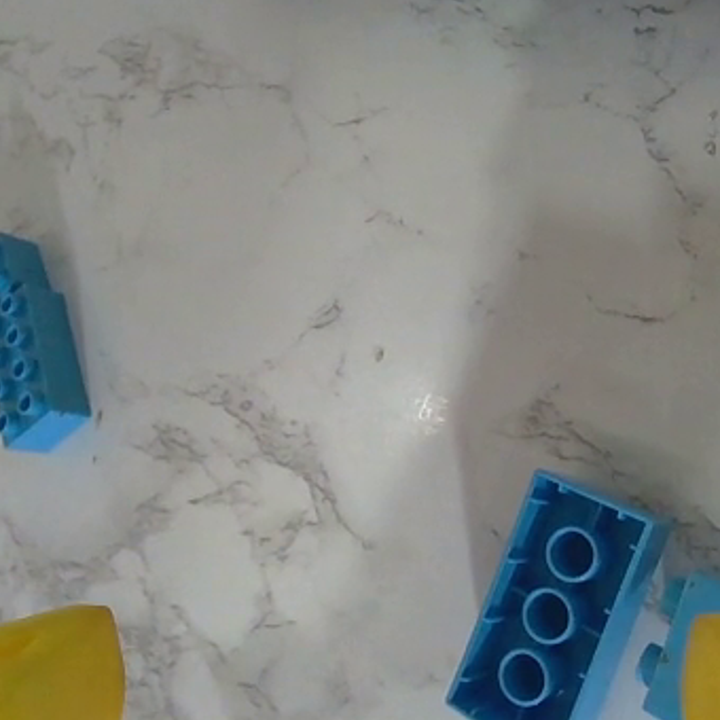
range to the upside-down blue brick at pixel 555,617 from gripper tips: 123 millimetres
